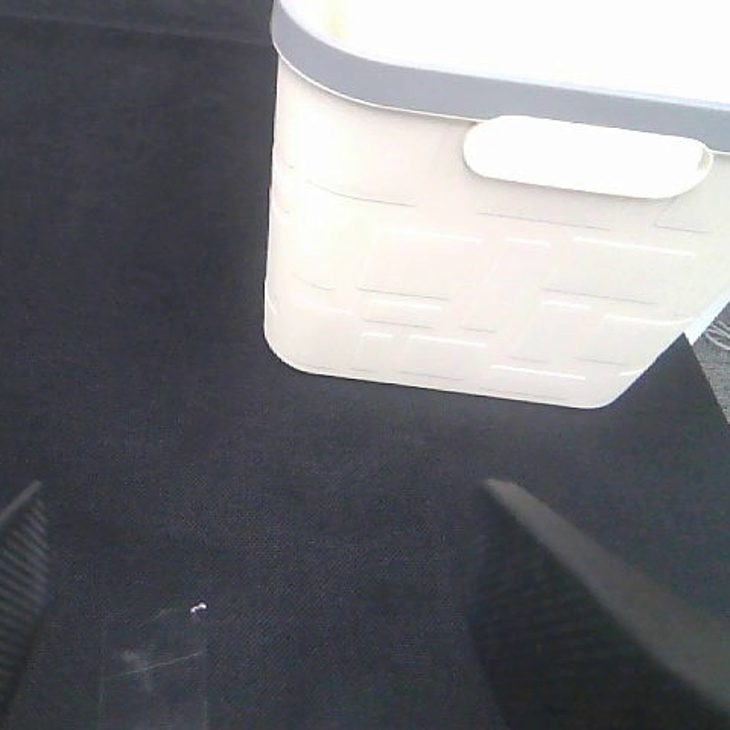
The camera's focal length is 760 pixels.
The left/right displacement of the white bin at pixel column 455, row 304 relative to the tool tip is 102mm to the right.
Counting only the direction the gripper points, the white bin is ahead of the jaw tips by 251mm.
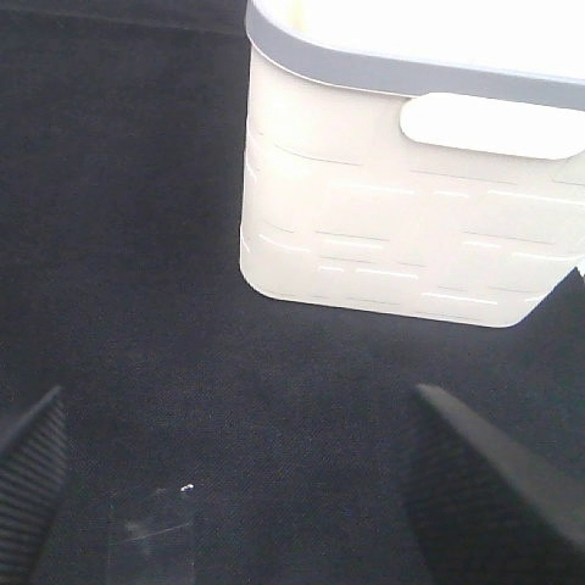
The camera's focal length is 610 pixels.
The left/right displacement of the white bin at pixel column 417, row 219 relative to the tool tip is 110mm to the right.
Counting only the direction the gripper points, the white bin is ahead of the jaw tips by 236mm.
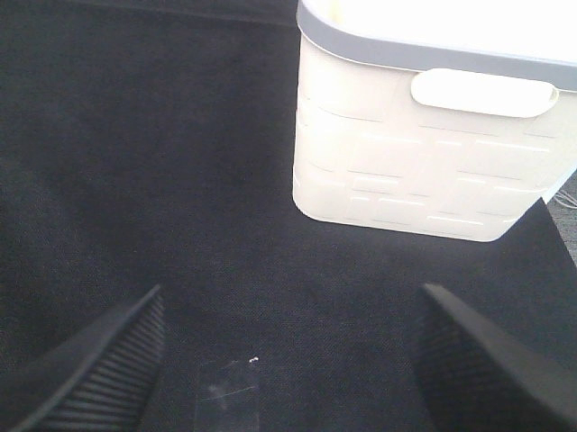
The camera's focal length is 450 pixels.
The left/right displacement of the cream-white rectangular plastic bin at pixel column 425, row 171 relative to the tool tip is 114mm to the right.
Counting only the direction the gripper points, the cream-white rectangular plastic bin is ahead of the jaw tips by 242mm.
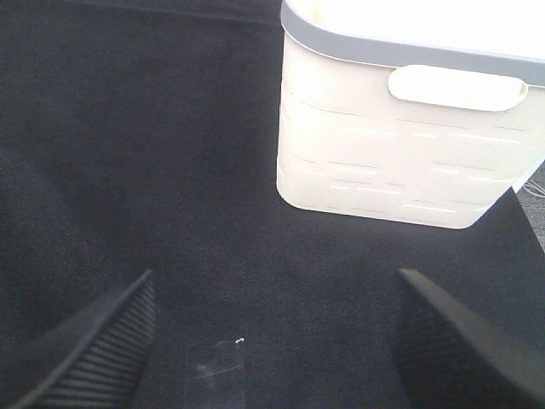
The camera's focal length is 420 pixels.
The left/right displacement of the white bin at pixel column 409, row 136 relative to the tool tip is 112mm to the right.
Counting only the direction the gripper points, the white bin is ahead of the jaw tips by 225mm.
